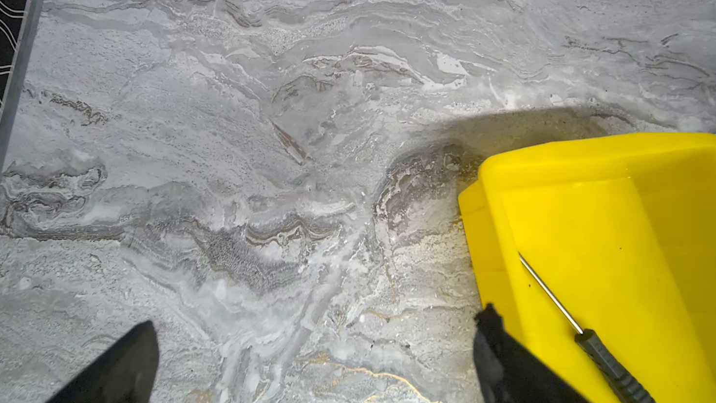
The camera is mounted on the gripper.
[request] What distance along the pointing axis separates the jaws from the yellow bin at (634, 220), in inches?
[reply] 6.9 in
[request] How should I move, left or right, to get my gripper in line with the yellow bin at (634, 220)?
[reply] right
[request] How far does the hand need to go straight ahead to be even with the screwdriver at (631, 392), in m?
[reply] 0.078 m
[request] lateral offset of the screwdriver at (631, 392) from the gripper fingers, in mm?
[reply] right by 224 mm
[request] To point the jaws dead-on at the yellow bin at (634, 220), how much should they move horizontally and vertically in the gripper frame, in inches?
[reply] right by 11.0 in / down by 3.4 in
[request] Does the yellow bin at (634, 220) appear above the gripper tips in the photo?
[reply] yes
